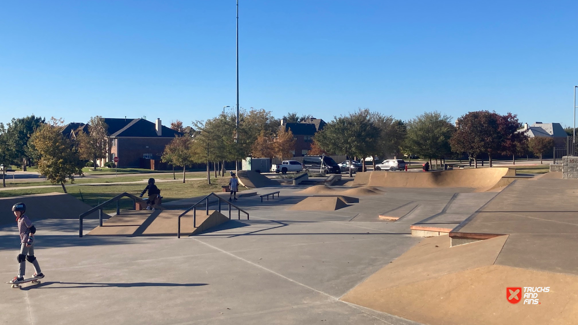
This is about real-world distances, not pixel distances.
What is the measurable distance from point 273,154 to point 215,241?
182 feet

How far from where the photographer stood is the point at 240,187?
31547 mm

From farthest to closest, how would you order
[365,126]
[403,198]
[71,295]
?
[365,126] → [403,198] → [71,295]

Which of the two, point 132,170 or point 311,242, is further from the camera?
point 132,170

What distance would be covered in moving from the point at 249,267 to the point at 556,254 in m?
4.94

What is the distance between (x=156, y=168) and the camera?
65.2m

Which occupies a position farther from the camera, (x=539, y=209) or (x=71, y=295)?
(x=539, y=209)

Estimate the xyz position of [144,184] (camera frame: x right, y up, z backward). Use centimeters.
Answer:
(-1216, -183, -3681)

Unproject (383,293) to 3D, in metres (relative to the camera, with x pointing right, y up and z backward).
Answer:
(1.32, -1.84, -6.11)

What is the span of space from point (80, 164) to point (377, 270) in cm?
2337

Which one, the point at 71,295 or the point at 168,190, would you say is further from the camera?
the point at 168,190

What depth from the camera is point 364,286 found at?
6.68m

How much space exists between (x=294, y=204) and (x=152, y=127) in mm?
58979

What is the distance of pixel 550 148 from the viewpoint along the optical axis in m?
71.6

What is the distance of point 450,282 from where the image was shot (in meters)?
5.71

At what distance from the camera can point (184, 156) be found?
125ft

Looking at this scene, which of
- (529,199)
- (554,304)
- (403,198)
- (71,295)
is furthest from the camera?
(403,198)

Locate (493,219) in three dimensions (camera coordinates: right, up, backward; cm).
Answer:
(411, -115, -877)

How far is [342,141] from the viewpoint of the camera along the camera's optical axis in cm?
4353

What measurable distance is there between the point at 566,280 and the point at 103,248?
880cm

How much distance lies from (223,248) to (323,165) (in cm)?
3972

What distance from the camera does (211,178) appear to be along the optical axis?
1630 inches

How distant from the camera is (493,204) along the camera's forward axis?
11492 mm
